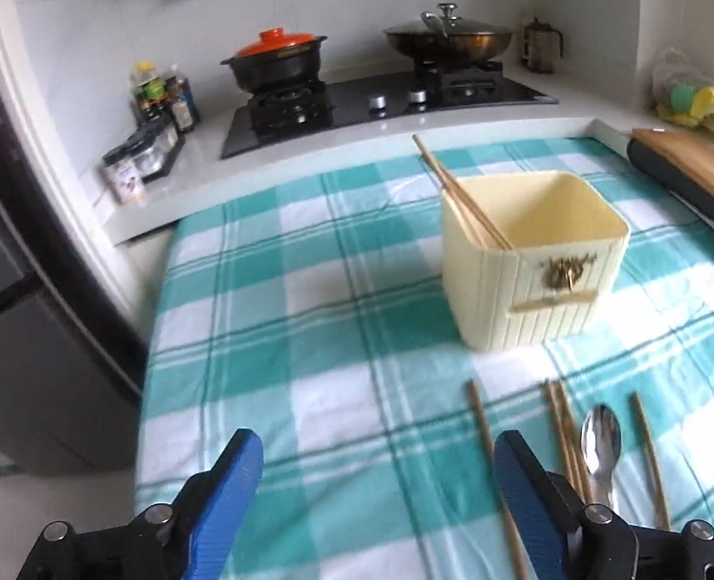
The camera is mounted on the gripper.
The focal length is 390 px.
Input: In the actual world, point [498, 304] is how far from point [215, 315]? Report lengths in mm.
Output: about 338 millimeters
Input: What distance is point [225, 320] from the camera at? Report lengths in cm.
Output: about 46.0 centimeters
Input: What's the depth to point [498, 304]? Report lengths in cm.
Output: about 32.1 centimeters
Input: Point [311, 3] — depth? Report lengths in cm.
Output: about 91.2 centimeters
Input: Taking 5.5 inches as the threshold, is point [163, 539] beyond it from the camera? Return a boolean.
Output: false
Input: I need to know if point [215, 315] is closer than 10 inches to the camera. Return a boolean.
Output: false
